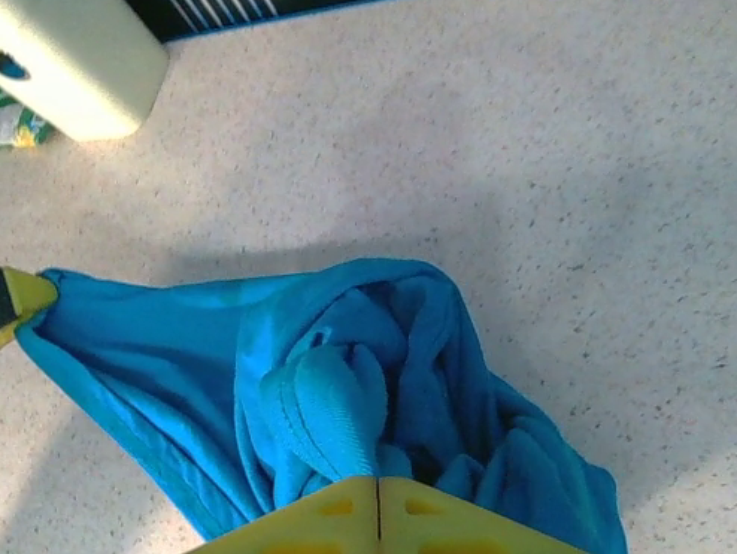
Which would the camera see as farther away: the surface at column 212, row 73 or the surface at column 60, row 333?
The surface at column 212, row 73.
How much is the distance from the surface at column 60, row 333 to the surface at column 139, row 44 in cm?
35.8cm.
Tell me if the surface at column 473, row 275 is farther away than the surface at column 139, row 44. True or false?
False.
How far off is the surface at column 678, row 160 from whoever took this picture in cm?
39.2cm.
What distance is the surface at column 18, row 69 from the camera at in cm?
55.6cm.
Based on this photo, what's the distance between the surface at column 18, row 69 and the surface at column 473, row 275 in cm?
47.3cm.
